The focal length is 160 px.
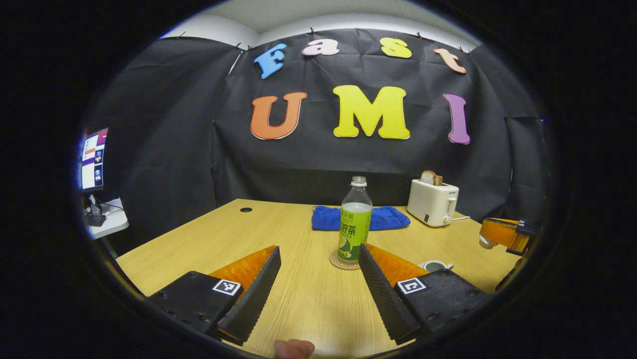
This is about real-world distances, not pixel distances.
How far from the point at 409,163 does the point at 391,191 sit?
0.160 m

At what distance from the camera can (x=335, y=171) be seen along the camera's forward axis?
2.173 feet

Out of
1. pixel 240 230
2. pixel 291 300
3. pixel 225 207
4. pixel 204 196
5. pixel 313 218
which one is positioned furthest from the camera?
pixel 204 196

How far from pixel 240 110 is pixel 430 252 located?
1.064 m

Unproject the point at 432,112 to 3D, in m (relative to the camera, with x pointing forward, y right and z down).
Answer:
(0.545, 0.539, -0.381)

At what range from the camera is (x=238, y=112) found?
2.381ft

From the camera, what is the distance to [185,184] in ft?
1.996

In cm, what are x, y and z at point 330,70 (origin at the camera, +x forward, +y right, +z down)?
(62.4, 5.7, -65.9)

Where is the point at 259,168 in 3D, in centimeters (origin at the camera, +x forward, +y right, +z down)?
(72.9, -29.1, -8.0)

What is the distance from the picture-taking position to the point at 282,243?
37.7 cm

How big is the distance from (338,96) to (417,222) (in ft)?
2.257

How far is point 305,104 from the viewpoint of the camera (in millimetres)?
672

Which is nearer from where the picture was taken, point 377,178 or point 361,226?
point 361,226

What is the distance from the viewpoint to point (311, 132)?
67.4 centimetres

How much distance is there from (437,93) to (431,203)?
25.37 inches

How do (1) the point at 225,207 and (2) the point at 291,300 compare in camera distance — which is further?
(1) the point at 225,207

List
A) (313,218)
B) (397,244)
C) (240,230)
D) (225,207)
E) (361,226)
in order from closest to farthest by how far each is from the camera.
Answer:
(361,226)
(397,244)
(240,230)
(313,218)
(225,207)

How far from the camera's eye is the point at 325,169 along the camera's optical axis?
66.9cm

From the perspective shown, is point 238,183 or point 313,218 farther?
point 238,183

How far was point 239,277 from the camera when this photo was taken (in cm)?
8.1

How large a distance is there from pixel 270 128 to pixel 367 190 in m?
0.557

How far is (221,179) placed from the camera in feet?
2.519

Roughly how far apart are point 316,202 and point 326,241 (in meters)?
0.330
